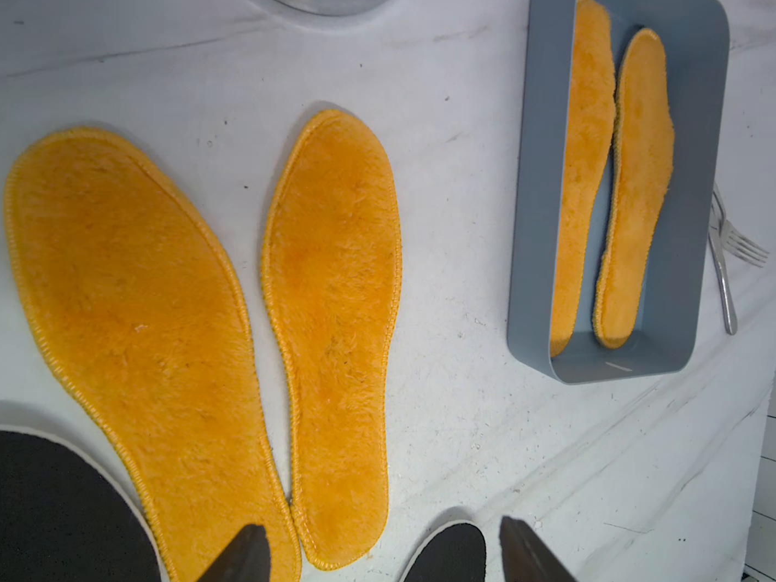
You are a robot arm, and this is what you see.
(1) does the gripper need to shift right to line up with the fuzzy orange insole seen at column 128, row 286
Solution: no
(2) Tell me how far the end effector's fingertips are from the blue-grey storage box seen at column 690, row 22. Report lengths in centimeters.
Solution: about 42 cm
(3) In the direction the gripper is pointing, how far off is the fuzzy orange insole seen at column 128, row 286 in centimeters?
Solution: about 9 cm
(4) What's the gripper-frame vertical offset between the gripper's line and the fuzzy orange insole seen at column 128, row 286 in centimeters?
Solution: up: 3 cm
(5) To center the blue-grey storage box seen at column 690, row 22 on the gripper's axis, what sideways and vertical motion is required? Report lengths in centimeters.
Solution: right: 25 cm, up: 16 cm
